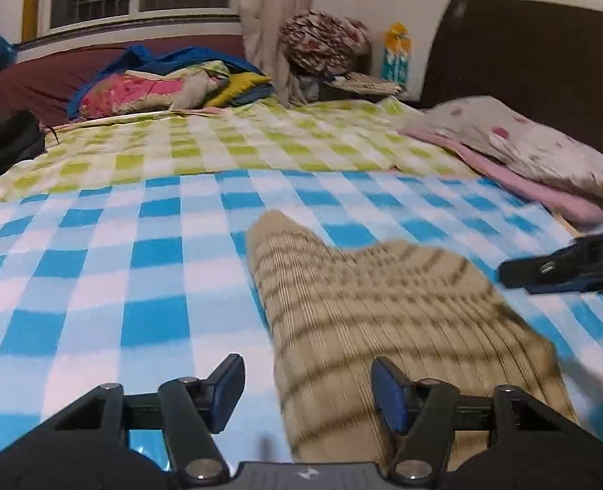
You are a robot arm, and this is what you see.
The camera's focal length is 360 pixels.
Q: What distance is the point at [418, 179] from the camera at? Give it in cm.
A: 68.1
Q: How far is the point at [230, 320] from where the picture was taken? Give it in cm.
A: 27.4
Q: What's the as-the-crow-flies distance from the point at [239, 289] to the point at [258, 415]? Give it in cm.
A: 13.3
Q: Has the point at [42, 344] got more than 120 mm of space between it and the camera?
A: Yes.
